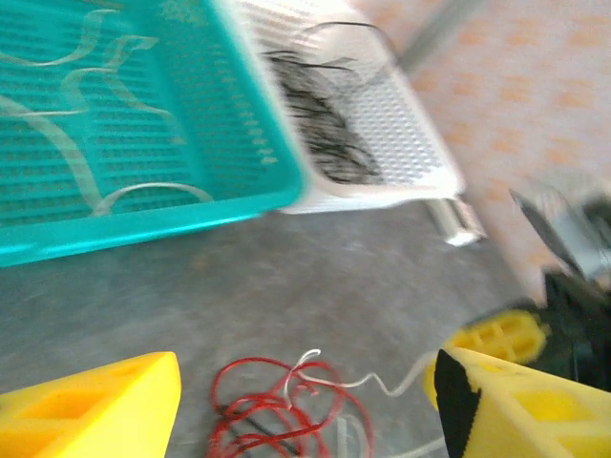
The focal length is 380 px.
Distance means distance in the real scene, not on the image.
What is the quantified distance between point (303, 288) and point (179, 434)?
6.96 inches

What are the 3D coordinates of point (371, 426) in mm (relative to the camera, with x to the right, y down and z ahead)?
(68, 188, 358)

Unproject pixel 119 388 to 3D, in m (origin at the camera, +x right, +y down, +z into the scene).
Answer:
(-0.035, 0.031, 0.072)

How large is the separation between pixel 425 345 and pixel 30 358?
39.2cm

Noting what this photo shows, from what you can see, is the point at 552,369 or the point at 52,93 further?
the point at 52,93

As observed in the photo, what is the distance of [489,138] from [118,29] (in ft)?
2.13

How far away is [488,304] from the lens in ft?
1.87

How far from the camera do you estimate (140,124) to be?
377 millimetres

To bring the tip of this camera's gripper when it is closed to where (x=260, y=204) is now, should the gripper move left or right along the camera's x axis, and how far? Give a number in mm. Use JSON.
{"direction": "left", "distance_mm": 31}

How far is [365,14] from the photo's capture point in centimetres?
66.3

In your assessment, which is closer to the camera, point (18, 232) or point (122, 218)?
point (18, 232)

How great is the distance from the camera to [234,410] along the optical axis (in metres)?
0.30

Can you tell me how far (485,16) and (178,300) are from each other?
747 mm

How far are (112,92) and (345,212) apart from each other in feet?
0.98

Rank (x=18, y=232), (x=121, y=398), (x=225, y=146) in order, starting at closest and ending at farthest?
(x=121, y=398)
(x=18, y=232)
(x=225, y=146)

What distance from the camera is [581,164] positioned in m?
0.62

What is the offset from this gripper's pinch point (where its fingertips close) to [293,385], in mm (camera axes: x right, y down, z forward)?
(-8, 104, 242)

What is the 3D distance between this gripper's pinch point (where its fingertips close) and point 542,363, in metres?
0.12

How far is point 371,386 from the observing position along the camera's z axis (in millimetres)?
380

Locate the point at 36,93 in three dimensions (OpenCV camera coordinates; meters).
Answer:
(-0.236, -0.123, 0.333)

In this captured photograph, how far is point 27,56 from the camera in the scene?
345 mm

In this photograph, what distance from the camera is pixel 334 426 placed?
0.34 metres

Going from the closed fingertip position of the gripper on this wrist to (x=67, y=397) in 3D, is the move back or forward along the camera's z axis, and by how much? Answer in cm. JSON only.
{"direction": "back", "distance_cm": 2.1}

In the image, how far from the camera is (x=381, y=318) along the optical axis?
1.427 feet

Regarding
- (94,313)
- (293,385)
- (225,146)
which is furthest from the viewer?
(225,146)

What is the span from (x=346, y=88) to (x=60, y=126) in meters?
0.41

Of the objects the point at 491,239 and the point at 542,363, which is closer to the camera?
the point at 542,363
